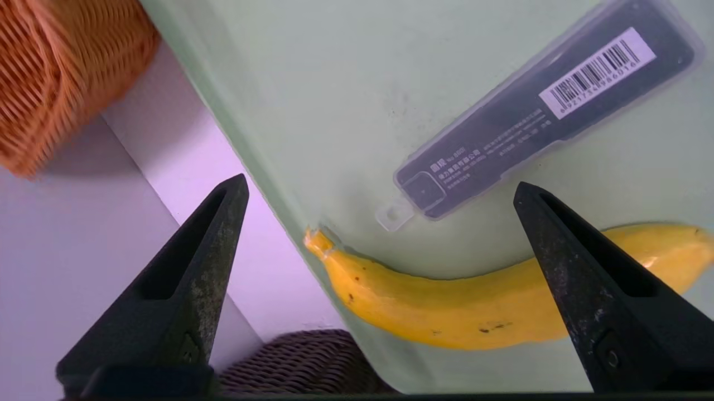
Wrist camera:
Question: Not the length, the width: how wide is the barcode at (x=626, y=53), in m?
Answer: 0.013 meters

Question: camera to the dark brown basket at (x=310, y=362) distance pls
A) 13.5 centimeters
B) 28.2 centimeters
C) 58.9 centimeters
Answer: B

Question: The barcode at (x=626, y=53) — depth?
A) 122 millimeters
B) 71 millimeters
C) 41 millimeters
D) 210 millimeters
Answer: A

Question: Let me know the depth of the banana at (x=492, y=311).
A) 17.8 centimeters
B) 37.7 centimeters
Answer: A

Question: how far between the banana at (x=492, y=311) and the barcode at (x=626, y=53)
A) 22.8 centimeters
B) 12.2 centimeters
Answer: B

